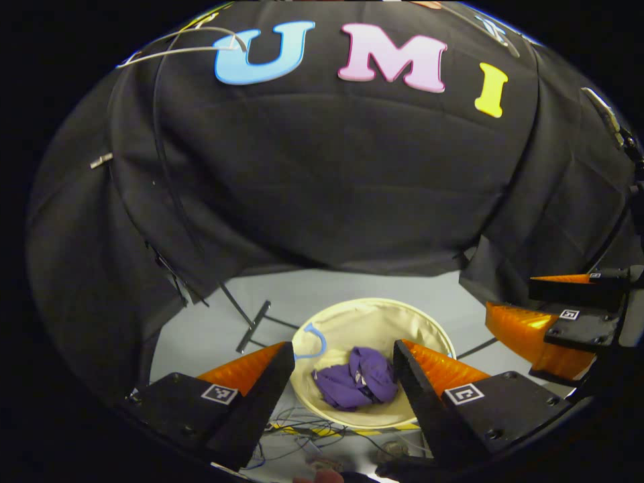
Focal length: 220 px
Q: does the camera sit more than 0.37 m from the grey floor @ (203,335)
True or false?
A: true
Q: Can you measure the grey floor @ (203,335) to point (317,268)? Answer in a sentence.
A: As the crow flies, the grey floor @ (203,335) to point (317,268) is 0.731 m.
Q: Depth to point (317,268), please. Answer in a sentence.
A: From where the picture was taken, point (317,268) is about 1.124 m away.
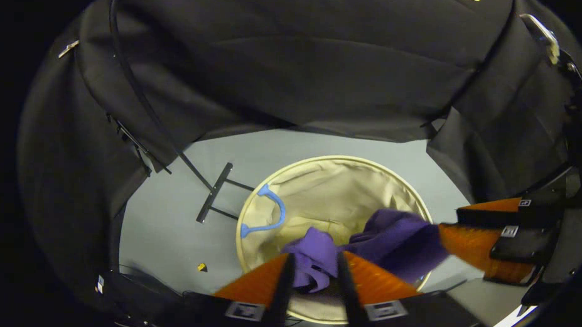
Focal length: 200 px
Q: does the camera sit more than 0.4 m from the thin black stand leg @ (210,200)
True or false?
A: true
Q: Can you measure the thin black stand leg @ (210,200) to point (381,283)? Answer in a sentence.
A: As the crow flies, the thin black stand leg @ (210,200) to point (381,283) is 0.852 m.
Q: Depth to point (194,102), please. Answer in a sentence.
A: From where the picture was taken, point (194,102) is about 0.730 m away.
